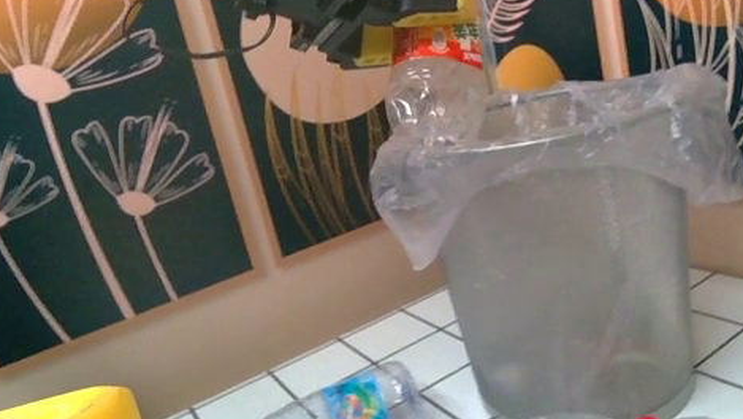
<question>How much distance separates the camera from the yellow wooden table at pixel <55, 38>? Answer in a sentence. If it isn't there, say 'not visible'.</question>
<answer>not visible</answer>
<question>Where in the image do you see the bin, and how far from the camera (in mm)? If it isn't there, say 'not visible'.</question>
<answer><575, 243>, 489 millimetres</answer>
